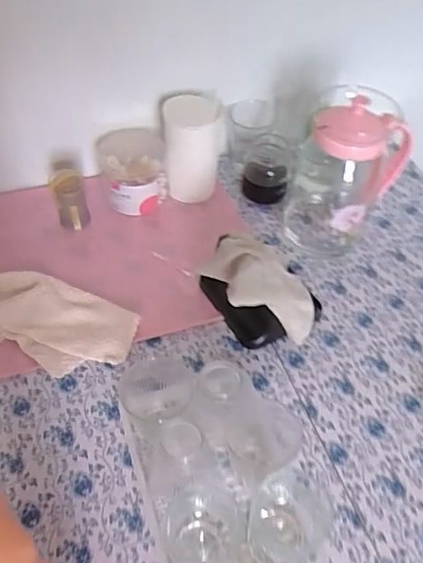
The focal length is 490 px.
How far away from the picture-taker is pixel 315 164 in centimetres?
79.8

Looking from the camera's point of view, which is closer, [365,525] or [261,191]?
[365,525]

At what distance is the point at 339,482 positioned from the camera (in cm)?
51.4

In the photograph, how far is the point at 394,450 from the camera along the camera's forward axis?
1.781ft

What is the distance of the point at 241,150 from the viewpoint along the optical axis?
0.842 metres

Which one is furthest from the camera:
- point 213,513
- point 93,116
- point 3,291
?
point 93,116

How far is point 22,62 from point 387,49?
23.45 inches

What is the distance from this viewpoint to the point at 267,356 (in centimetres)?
61.9

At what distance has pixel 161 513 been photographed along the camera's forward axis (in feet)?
1.569

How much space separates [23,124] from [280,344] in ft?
1.404

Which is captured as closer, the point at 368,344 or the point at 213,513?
the point at 213,513

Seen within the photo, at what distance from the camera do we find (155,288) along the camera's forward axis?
685 mm

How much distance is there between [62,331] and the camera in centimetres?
60.7

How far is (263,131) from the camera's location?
789mm

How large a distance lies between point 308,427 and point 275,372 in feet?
0.267

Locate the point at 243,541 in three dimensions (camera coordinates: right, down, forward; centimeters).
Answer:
(3.3, 26.7, 46.4)

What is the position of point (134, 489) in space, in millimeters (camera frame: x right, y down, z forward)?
(-84, 225, 497)

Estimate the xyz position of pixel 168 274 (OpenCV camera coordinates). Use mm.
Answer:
(-61, -4, 700)

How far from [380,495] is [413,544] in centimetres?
5.7

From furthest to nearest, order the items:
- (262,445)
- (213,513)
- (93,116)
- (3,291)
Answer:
(93,116), (3,291), (262,445), (213,513)

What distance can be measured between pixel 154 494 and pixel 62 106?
503mm

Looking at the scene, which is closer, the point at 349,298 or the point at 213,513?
the point at 213,513

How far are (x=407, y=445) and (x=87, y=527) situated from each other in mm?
370
